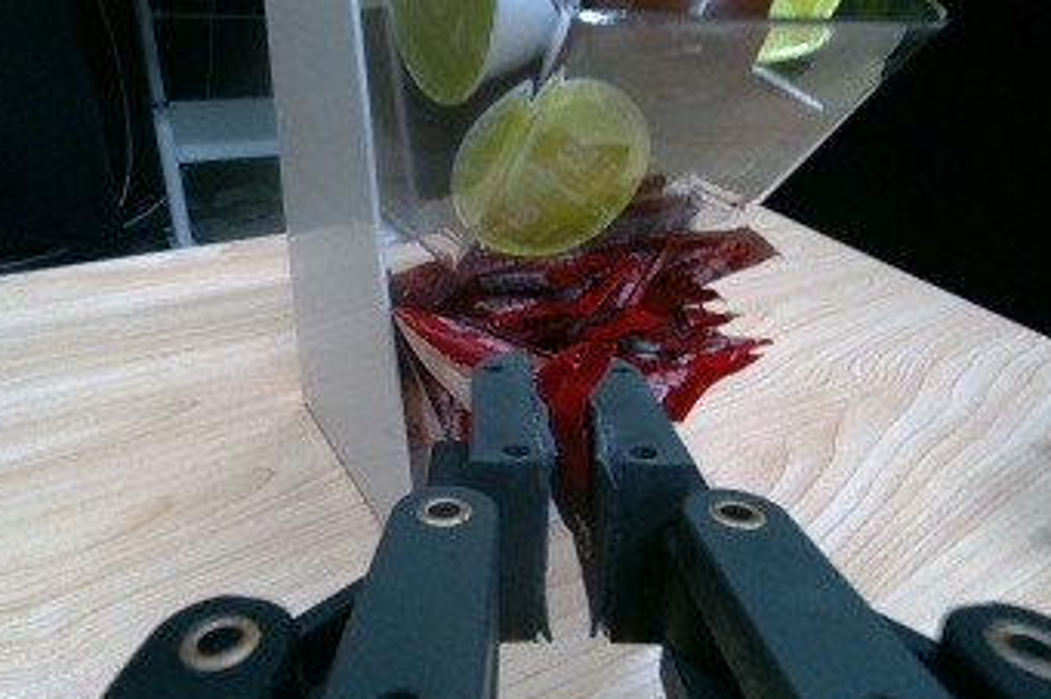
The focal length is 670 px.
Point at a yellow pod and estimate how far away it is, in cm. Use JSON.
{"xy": [550, 164], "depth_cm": 17.2}
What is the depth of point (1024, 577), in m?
0.28
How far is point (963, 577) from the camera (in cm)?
28.1
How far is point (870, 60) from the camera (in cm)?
17.7
